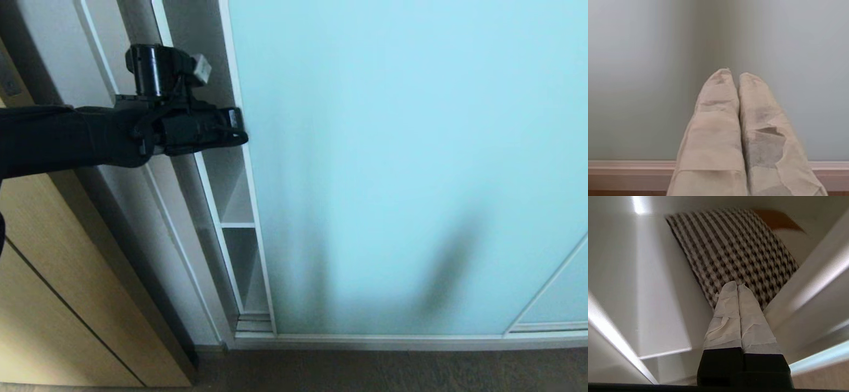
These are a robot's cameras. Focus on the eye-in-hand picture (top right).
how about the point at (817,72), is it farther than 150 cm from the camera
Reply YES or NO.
NO
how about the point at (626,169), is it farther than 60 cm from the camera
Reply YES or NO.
YES
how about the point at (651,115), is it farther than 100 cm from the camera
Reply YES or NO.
NO
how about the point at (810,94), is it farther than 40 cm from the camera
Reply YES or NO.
YES
